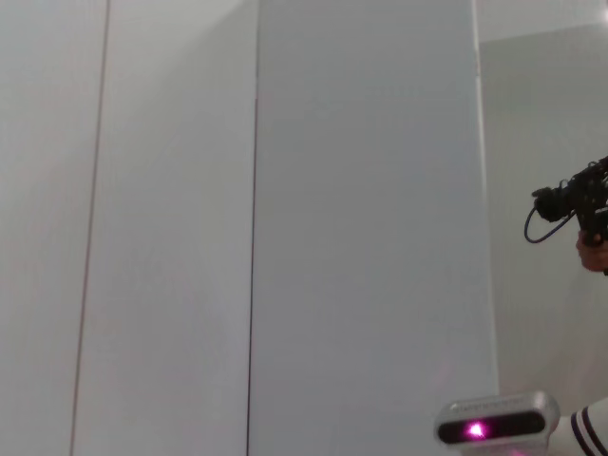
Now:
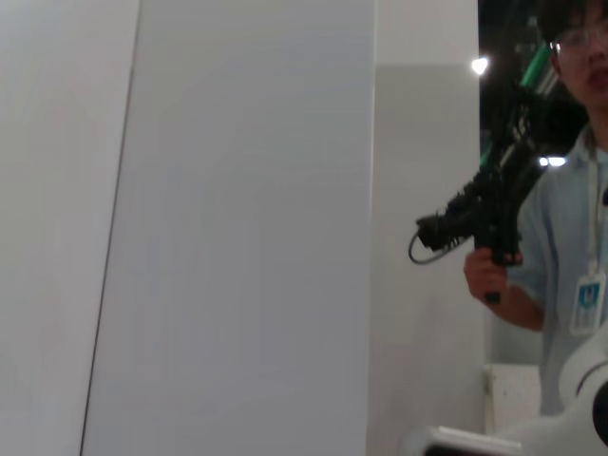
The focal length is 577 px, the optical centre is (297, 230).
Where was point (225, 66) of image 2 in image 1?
[335, 84]
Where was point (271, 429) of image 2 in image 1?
[409, 407]
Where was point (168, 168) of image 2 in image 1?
[295, 183]
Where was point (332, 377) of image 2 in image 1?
[462, 358]
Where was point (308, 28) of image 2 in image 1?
[408, 33]
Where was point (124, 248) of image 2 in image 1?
[266, 256]
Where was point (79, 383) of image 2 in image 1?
[242, 372]
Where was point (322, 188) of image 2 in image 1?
[435, 183]
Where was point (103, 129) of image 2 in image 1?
[238, 158]
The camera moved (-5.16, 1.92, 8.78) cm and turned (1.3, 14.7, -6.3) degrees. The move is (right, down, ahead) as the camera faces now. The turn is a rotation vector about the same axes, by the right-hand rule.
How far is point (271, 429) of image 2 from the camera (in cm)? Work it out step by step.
In image 1: (409, 407)
Lens distortion: small
Corrected for the turn = (409, 407) rotated by (-1.3, -14.7, 6.3) degrees = (239, 422)
Shift in x = 239 − 271 = -32 px
Pixels from centre = 239 − 297 = -58 px
Depth = (focal length × move right − pixels from centre × move ahead) ÷ shift = (577 × (-5.16) − (-58) × 8.78) ÷ (-32) = (-2977.32 − (-509.24)) ÷ (-32) = -2468.08 ÷ (-32) = 77.1 cm
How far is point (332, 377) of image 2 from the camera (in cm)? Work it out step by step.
In image 1: (462, 358)
Lens distortion: small
Corrected for the turn = (462, 358) rotated by (-1.3, -14.7, 6.3) degrees = (295, 376)
Shift in x = 295 − 332 = -37 px
Pixels from centre = 295 − 297 = -2 px
Depth = (focal length × move right − pixels from centre × move ahead) ÷ shift = (577 × (-5.16) − (-2) × 8.78) ÷ (-37) = (-2977.32 − (-17.56)) ÷ (-37) = -2959.76 ÷ (-37) = 80.0 cm
